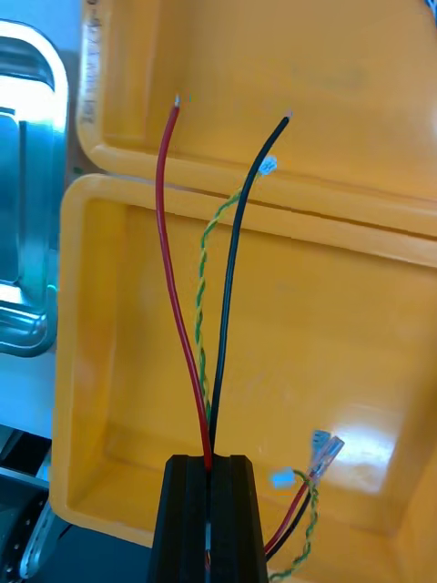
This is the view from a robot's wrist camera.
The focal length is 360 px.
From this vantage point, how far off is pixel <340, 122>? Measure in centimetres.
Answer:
That's 25.0 centimetres.
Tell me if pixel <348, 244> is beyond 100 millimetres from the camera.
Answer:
yep
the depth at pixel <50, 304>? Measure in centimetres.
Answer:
Depth: 31.5 centimetres.
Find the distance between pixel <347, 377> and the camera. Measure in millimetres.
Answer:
Somewhere near 309 millimetres.
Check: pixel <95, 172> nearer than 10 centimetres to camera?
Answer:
nope
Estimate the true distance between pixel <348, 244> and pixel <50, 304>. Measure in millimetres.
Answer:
~248 millimetres
